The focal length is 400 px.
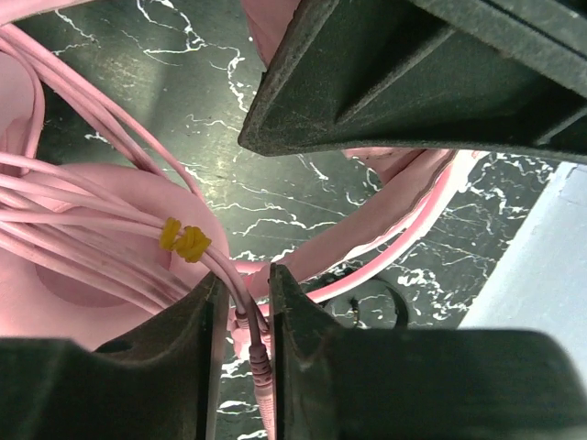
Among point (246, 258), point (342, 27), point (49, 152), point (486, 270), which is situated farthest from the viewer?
point (486, 270)

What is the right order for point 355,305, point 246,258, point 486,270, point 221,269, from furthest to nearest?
point 486,270
point 355,305
point 246,258
point 221,269

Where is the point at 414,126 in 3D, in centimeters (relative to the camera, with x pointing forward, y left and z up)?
(11.1, -3.3, 2.5)

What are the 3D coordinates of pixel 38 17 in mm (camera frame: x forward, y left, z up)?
(212, 143, 113)

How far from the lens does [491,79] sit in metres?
0.095

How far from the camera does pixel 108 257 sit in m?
0.133

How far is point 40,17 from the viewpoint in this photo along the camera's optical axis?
21.3cm

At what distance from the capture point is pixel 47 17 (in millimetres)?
214

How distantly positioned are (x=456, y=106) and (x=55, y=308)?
0.518 feet

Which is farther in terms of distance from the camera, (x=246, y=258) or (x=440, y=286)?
(x=440, y=286)

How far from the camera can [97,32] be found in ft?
0.754

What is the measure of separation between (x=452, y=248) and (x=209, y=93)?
38.3cm

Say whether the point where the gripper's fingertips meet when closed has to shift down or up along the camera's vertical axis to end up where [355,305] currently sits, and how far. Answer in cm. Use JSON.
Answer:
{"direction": "down", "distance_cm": 8.2}

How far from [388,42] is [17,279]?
0.158 m

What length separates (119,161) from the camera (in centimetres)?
26.8

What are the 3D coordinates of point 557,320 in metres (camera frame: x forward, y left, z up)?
(0.565, -0.362, -0.139)

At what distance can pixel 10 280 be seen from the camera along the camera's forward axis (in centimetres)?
15.1

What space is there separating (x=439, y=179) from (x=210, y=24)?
20.2 centimetres

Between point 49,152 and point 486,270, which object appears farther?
point 486,270

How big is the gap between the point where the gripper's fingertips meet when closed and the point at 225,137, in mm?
176

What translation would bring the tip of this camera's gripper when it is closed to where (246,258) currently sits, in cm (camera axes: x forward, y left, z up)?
(21.2, 2.6, -1.6)

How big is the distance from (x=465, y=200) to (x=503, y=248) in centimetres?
15.7

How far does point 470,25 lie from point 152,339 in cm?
8.1

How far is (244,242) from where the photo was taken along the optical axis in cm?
35.2

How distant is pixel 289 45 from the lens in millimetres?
94

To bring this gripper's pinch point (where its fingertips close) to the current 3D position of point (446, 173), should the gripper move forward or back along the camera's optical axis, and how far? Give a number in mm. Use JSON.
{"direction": "back", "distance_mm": 19}

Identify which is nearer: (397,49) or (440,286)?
(397,49)
